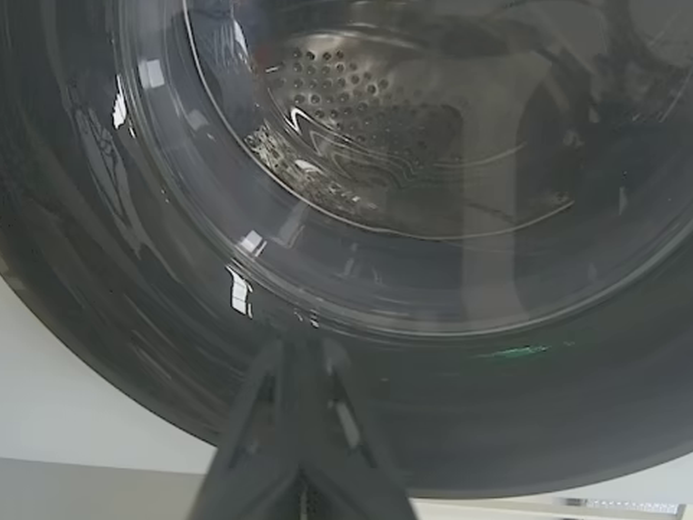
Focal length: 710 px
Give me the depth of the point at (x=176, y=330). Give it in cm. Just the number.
37.2
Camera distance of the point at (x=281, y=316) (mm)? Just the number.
380
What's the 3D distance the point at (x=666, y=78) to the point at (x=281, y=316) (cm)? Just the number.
21.9
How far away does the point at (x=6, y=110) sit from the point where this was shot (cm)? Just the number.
31.0
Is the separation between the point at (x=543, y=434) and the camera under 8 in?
no
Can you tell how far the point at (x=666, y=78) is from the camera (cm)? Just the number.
30.9
